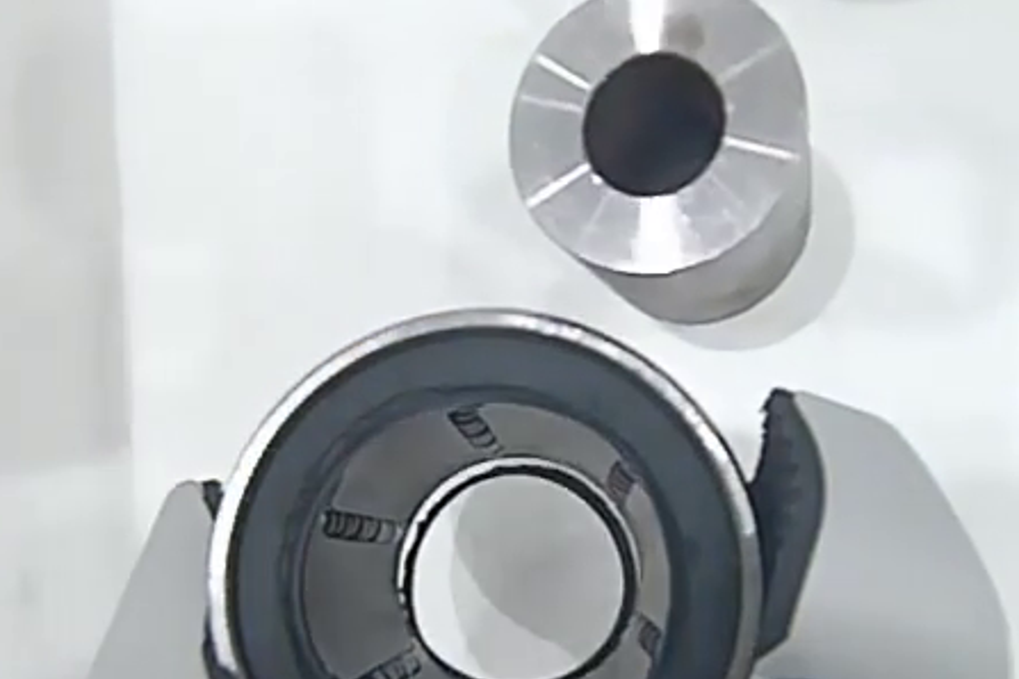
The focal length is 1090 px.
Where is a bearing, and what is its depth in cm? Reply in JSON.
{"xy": [283, 586], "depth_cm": 10.0}
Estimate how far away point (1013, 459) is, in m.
0.168
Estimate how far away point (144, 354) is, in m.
0.214
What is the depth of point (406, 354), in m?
0.099
